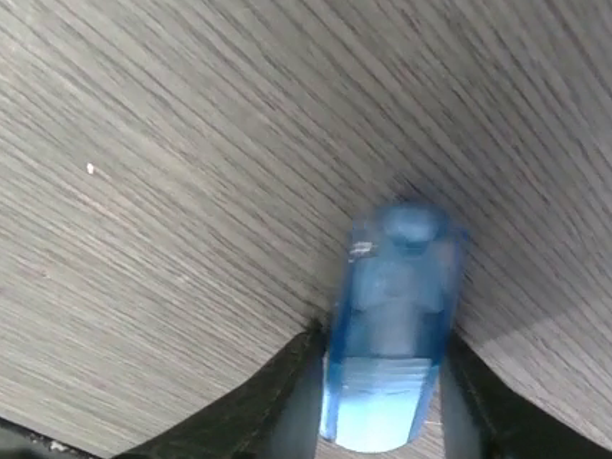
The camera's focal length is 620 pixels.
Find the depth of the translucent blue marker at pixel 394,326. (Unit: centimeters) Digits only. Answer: 12.5
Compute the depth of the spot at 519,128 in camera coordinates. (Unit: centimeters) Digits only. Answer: 9.7
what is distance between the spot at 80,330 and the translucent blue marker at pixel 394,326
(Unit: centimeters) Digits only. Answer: 8.3
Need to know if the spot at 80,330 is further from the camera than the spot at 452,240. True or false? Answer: true
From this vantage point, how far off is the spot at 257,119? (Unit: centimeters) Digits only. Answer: 10.5
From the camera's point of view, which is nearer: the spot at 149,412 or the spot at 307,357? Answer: spot at 307,357
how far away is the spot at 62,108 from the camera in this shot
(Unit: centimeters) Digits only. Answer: 11.0
